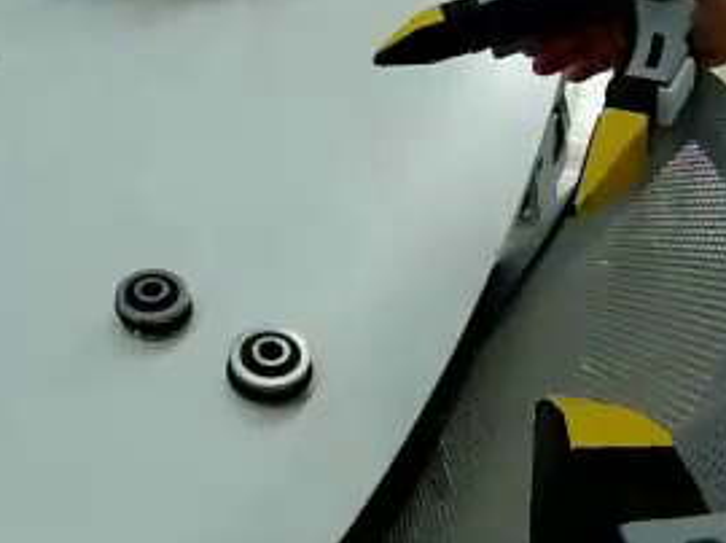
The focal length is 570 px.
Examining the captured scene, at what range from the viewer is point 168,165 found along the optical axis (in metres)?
0.437

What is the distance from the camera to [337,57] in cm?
64.5

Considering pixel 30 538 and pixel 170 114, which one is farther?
pixel 170 114

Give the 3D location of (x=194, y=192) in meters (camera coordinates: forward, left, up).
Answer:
(0.413, 0.126, 0.059)

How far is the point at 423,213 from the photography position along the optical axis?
0.430 m

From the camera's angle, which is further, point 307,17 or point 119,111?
point 307,17

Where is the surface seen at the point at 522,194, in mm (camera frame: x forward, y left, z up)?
(467, -136, 59)

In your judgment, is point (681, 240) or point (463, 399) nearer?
point (681, 240)

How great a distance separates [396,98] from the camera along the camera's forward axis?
0.576 metres

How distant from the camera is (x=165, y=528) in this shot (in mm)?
231

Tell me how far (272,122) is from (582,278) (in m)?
0.317

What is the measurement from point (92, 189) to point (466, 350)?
0.299 m

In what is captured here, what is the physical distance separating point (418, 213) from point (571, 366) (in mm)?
188

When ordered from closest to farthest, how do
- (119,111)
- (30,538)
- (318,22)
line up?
1. (30,538)
2. (119,111)
3. (318,22)

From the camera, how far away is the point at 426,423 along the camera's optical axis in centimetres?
33.2

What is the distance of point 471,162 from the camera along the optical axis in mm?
495

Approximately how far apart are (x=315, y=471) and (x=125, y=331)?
13.6 cm

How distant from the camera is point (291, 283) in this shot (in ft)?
1.181

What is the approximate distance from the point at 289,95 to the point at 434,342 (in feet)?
1.071

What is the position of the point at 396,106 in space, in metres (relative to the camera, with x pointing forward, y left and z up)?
(0.559, -0.037, 0.164)

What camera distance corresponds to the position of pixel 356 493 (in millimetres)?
262

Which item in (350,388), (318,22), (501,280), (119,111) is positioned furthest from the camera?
(318,22)

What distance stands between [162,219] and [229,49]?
339 mm
